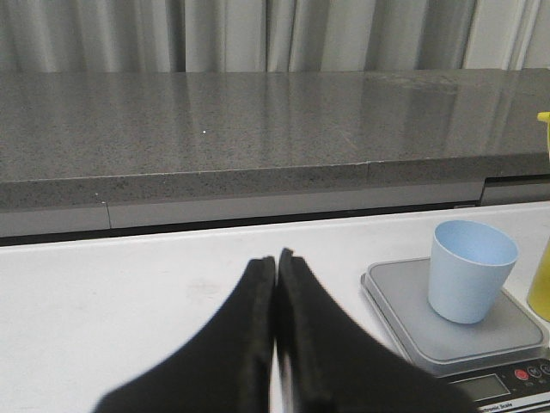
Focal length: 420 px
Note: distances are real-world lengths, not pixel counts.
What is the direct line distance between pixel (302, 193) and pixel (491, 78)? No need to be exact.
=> Looks like 32 inches.
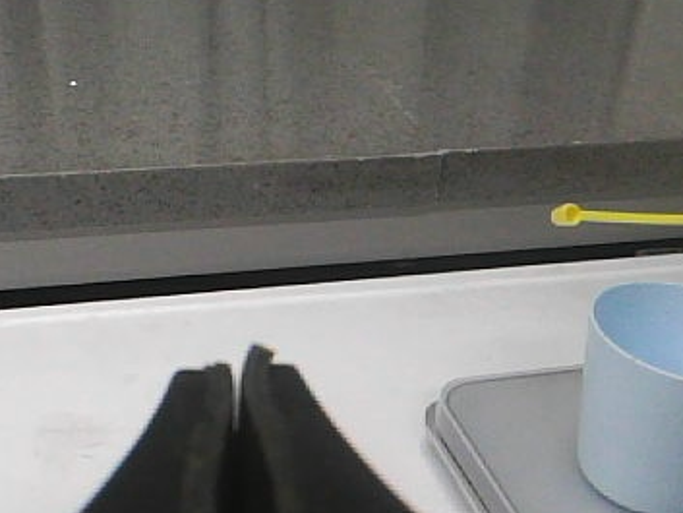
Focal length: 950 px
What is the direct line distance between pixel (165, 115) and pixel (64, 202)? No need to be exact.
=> Looks like 4 inches.
